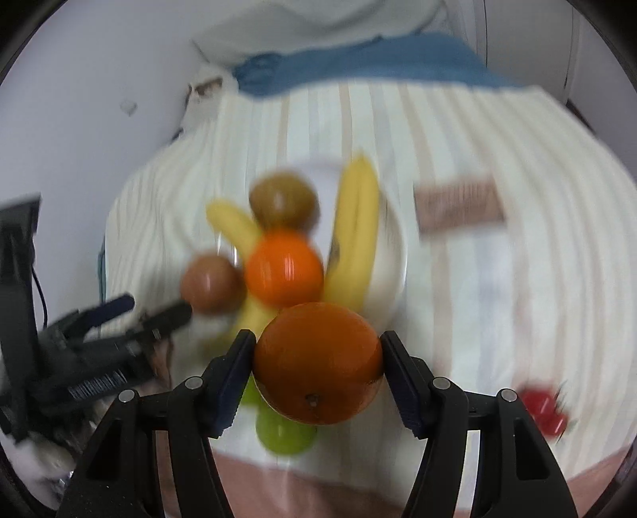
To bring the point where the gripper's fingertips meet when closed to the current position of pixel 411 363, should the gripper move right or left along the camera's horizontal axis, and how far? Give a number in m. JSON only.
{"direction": "right", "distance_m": 0.035}

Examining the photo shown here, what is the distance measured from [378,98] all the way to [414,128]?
8.1 centimetres

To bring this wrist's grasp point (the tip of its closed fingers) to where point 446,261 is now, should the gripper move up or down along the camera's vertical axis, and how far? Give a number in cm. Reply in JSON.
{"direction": "up", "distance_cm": 4.3}

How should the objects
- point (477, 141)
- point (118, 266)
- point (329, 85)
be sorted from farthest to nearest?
point (118, 266)
point (329, 85)
point (477, 141)

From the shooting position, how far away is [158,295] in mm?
268

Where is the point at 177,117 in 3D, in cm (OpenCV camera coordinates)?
(-73.6, -81.0, 96.8)

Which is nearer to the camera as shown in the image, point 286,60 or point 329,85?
point 329,85

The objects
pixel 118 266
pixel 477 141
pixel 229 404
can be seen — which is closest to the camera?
pixel 229 404

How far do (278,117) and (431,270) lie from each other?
0.265 metres

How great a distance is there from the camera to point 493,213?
0.150 metres

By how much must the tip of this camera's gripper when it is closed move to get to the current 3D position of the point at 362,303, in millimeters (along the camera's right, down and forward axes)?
(34, -11, 55)

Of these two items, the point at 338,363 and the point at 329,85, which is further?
the point at 329,85

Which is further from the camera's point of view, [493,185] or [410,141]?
[410,141]

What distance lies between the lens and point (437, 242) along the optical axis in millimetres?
171

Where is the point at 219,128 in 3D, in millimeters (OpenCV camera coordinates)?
(-127, -185, 267)

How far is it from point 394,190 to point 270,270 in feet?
0.410

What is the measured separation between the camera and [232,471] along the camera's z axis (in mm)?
188

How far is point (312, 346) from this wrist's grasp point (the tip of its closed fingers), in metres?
0.037

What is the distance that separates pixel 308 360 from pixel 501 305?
5.53 inches

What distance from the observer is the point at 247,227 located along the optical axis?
232 mm

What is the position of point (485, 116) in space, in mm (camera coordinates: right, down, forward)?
(194, -175, 191)

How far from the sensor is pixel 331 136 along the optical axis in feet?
0.840

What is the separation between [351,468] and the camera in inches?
6.24

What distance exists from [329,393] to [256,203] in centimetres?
16.8

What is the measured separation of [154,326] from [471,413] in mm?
161

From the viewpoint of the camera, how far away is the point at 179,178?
299 mm

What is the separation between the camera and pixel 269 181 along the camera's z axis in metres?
0.202
